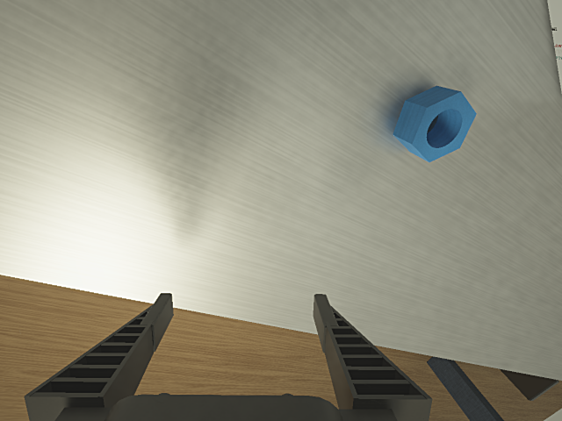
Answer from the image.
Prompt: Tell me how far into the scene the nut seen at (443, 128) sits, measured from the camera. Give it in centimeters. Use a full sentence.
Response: The range from the camera to the nut seen at (443, 128) is 17.4 centimeters.

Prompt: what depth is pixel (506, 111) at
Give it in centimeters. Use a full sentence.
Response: Pixel (506, 111) appears at a camera distance of 19.0 centimeters.

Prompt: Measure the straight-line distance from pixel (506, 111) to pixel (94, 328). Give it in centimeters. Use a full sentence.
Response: The distance separating pixel (506, 111) and pixel (94, 328) is roughly 117.7 centimeters.

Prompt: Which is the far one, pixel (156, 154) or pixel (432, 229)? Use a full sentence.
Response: Of the two, pixel (156, 154) and pixel (432, 229), the farther is pixel (432, 229).

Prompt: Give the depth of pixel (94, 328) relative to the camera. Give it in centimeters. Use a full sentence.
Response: The distance between the camera and pixel (94, 328) comes out to 96.7 centimeters.

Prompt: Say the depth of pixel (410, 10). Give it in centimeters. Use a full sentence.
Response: The camera is separated from pixel (410, 10) by 14.2 centimeters.

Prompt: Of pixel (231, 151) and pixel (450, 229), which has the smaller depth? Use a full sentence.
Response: Between pixel (231, 151) and pixel (450, 229), the one that comes first in depth is pixel (231, 151).

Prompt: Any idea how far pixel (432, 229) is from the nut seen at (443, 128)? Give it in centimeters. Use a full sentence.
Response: The direct distance between pixel (432, 229) and the nut seen at (443, 128) works out to 8.3 centimeters.

